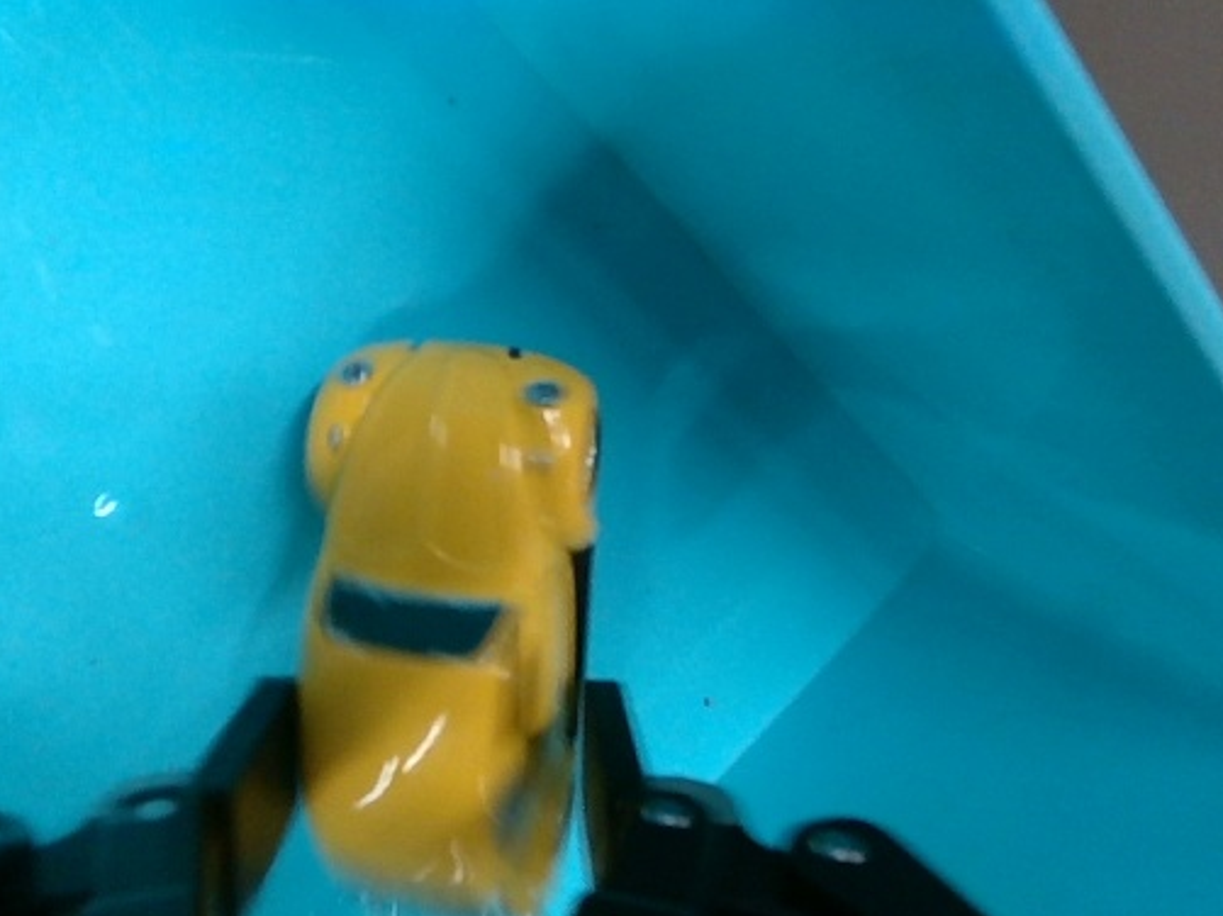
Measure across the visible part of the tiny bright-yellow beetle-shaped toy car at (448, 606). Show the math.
Physical span ~ 8.5 cm
Endpoints: (439, 907), (456, 344)
Span in pixels = sqrt((456 - 439)**2 + (907 - 344)**2) = 563 px
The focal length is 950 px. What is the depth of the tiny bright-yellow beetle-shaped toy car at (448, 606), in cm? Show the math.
Depth = focal length * physical span / span in pixels = 950 * 8.5 / 563 = 14.3 cm
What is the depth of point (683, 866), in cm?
10.5
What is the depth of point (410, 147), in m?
0.174
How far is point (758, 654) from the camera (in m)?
0.231
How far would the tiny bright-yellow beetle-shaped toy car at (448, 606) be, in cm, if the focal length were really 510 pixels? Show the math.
Depth = focal length * physical span / span in pixels = 510 * 8.5 / 563 = 7.7 cm
